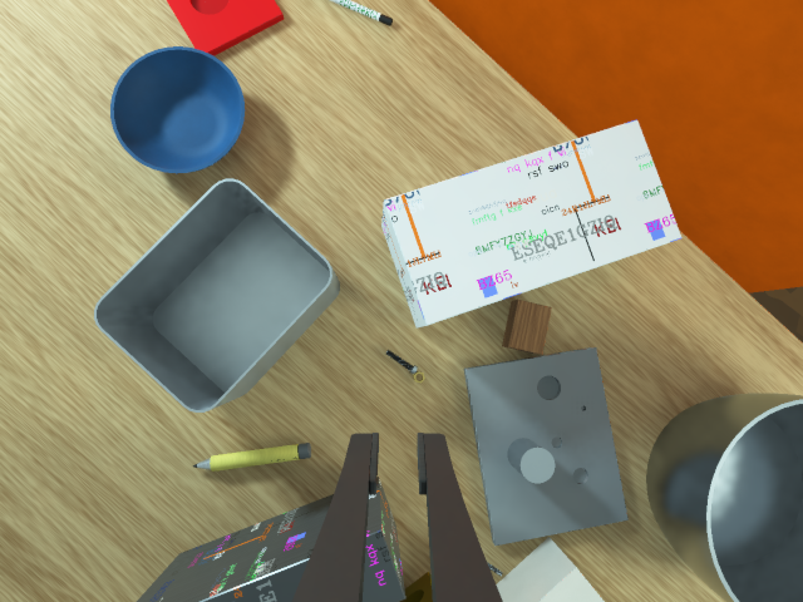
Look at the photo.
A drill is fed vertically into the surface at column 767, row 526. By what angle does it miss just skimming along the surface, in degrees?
90
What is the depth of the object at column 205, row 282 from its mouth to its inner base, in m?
0.091
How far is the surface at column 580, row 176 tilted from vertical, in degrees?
90
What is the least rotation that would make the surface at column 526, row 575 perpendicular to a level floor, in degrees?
0
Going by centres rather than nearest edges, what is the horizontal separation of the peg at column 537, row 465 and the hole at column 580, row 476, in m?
0.056
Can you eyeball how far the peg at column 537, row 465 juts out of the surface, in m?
0.039
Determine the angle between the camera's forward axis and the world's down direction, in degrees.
6
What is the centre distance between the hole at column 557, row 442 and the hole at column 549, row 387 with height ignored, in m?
0.050
